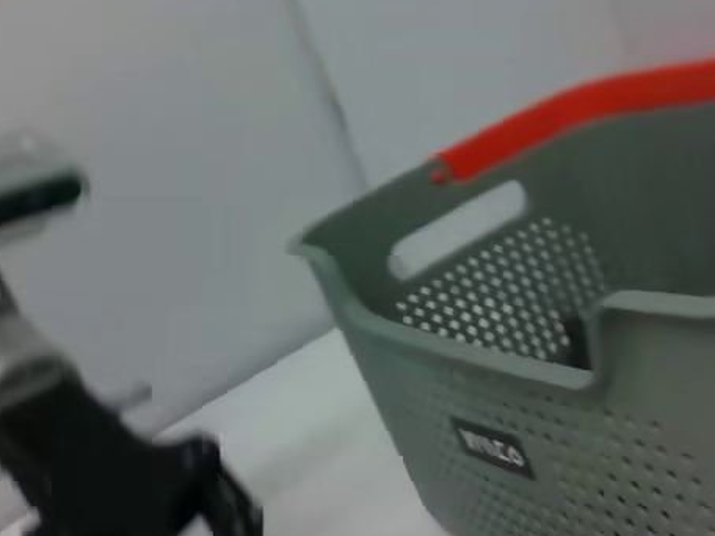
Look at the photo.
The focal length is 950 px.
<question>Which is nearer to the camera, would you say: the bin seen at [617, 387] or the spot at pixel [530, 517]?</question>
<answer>The bin seen at [617, 387]</answer>
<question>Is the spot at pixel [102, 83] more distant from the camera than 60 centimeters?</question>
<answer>Yes</answer>
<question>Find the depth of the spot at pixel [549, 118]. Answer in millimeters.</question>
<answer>637 millimeters</answer>
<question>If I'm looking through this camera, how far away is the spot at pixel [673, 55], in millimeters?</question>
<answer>599 millimeters</answer>
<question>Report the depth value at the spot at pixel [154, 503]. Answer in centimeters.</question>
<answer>45.8 centimeters</answer>
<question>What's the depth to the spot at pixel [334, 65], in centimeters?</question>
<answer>94.3 centimeters</answer>
